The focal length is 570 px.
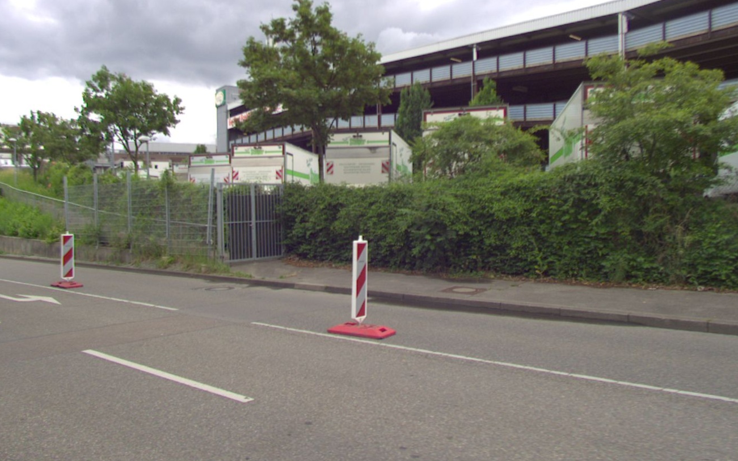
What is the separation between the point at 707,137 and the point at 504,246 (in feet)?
14.7

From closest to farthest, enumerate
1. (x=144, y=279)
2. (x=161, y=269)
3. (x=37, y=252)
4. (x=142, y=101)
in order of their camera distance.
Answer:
(x=144, y=279) < (x=161, y=269) < (x=37, y=252) < (x=142, y=101)

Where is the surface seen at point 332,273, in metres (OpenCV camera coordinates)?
(-0.91, 1.02, 13.82)

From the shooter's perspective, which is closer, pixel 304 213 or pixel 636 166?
pixel 636 166

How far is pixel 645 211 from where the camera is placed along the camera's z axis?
1265 centimetres

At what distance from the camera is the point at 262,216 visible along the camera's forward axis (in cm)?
1662

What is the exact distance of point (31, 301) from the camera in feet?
32.9

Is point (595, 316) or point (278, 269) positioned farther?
point (278, 269)

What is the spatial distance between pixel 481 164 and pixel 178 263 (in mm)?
8955

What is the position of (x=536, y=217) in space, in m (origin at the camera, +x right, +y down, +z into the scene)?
(3.60, -0.28, 12.58)

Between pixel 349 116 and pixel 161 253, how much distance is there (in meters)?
7.23

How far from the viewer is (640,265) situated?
11529mm

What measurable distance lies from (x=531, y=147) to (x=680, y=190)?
3762 millimetres

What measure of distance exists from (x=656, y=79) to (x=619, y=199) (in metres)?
4.56

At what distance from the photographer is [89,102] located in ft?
90.2

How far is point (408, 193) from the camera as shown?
559 inches

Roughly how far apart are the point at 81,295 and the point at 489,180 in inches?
357

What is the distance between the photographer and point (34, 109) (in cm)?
4640

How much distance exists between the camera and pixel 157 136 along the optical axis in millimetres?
28550

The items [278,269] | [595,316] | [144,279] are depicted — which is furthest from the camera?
[278,269]

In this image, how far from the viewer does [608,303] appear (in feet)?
30.4

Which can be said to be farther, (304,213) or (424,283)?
(304,213)

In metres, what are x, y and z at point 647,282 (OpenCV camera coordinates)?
(5.26, 0.95, 11.24)
